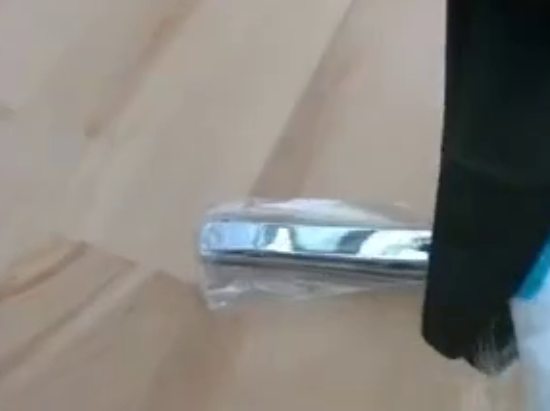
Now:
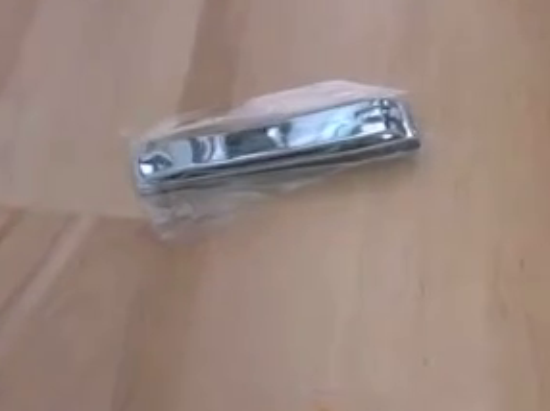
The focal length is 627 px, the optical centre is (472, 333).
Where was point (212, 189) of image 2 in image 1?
[268, 272]
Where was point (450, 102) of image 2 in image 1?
hidden
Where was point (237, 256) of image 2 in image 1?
[273, 339]
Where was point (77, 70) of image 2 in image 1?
[173, 129]
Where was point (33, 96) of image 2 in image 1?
[127, 143]
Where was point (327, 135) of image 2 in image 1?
[384, 251]
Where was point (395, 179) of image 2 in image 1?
hidden
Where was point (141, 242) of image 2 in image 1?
[189, 304]
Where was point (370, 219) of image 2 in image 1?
[400, 335]
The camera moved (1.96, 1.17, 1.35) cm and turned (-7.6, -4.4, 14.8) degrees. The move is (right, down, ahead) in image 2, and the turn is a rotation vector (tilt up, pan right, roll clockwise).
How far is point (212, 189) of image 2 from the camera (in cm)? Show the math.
Same point in image 1: (268, 272)
Lens distortion: small
With the camera's turn undone = (268, 272) rotated by (7.6, 4.4, -14.8) degrees = (297, 238)
Disparity in x = 297 - 212 = 85 px
Pixels from centre = 297 - 472 = -175 px
Depth = (focal length * move right - pixels from centre * move ahead) / disparity = (627 * 1.96 - (-175) * 1.35) / 85 = (1228.92 - (-236.25)) / 85 = 1465.17 / 85 = 17.2 cm
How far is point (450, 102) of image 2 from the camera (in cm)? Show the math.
Same point in image 1: hidden, so can't triangulate
Depth by eye: about 20.4 cm
